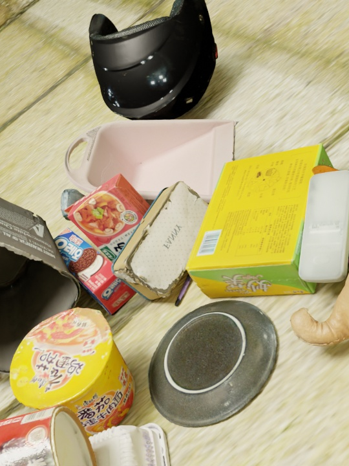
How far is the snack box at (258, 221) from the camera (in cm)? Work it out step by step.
Edge pixels: (259, 155), (259, 295)
True size ≈ 18.9 cm
Size in pixels = 295 - 155 = 140 px
Focal length ≈ 590 px
Depth = focal length · true size / size in pixels = 590 · 18.9 / 140 = 79.7 cm
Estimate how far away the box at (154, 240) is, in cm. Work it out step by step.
Edge pixels: (198, 194), (135, 291)
True size ≈ 16.8 cm
Size in pixels = √((198 - 135)² + (291 - 194)²) = 116 px
Depth = focal length · true size / size in pixels = 590 · 16.8 / 116 = 85.4 cm
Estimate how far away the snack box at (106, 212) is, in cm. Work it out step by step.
Edge pixels: (66, 206), (117, 256)
True size ≈ 11.3 cm
Size in pixels = √((117 - 66)² + (256 - 206)²) = 71 px
Depth = focal length · true size / size in pixels = 590 · 11.3 / 71 = 93.9 cm
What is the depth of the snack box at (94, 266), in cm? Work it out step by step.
Edge pixels: (61, 232), (123, 305)
True size ≈ 15.5 cm
Size in pixels = √((123 - 61)² + (305 - 232)²) = 96 px
Depth = focal length · true size / size in pixels = 590 · 15.5 / 96 = 95.3 cm
